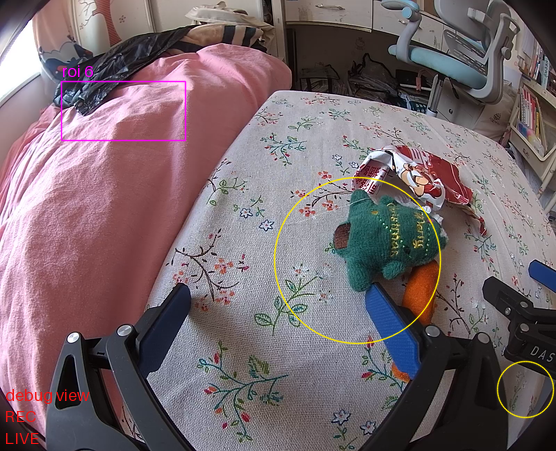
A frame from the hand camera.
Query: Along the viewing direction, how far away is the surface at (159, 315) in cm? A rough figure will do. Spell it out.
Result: eight centimetres
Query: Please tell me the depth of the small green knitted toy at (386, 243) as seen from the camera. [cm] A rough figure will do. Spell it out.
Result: ten centimetres
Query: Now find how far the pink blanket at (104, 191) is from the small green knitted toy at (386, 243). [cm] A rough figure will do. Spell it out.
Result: nineteen centimetres
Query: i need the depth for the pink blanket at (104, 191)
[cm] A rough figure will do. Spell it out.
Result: twelve centimetres
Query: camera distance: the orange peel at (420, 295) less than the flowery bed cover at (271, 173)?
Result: yes
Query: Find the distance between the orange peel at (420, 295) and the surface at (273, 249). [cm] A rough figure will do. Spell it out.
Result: nine centimetres
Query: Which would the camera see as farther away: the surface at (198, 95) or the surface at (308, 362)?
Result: the surface at (198, 95)
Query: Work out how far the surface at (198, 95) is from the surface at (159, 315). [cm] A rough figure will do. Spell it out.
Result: twenty-five centimetres
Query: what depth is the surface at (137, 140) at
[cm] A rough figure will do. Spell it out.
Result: sixteen centimetres
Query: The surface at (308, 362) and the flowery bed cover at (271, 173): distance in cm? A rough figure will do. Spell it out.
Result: fourteen centimetres
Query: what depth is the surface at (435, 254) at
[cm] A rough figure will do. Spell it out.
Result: ten centimetres
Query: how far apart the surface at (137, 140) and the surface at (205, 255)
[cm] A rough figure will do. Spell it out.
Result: thirteen centimetres
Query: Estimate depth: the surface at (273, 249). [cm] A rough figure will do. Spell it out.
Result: thirteen centimetres
